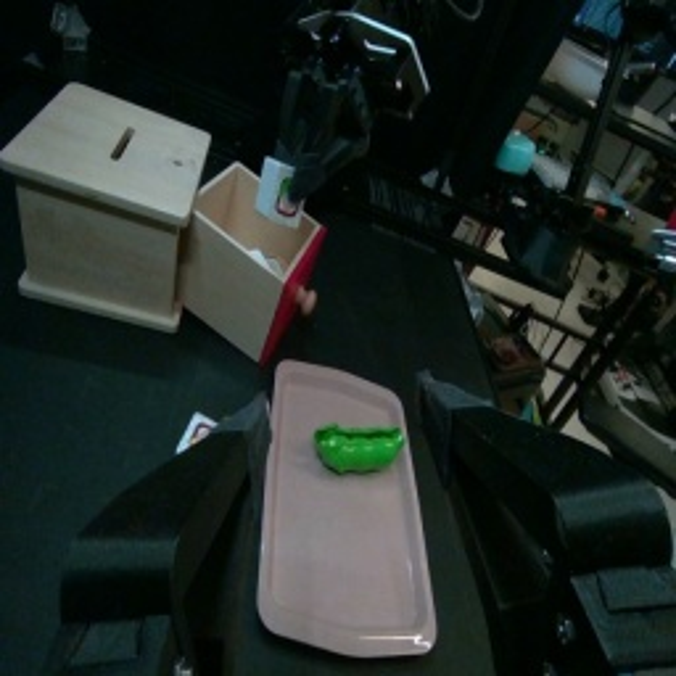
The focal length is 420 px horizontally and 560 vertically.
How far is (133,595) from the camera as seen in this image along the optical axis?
56 millimetres

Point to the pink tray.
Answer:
(360, 569)

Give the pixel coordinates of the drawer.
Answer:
[252,252]
